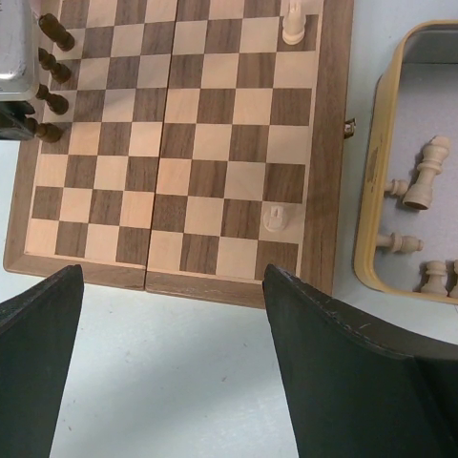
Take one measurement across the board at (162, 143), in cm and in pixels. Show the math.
Physical span ≈ 23.7 cm
Endpoints: (63, 136), (341, 156)
Apparent span = sqrt((341 - 63)^2 + (156 - 136)^2) = 279 px
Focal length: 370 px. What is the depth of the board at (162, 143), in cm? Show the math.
Depth = focal length * physical span / apparent span = 370 * 23.7 / 279 = 31.4 cm
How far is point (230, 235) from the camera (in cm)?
29.2
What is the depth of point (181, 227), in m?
0.303
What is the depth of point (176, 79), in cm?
31.7
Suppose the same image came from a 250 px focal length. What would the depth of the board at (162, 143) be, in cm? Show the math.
Depth = focal length * physical span / apparent span = 250 * 23.7 / 279 = 21.2 cm
